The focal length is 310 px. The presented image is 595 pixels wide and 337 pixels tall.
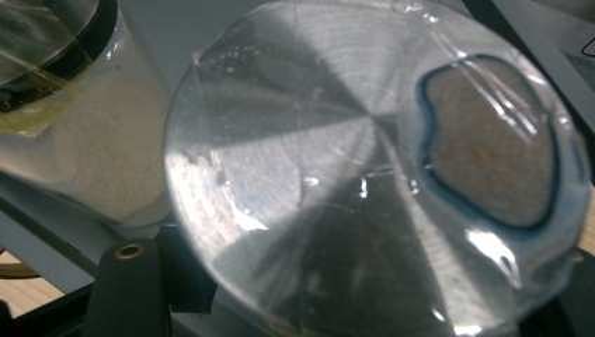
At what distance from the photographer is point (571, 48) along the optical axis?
51.43 inches

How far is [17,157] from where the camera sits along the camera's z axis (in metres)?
0.142

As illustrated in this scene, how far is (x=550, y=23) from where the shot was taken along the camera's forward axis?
4.479ft
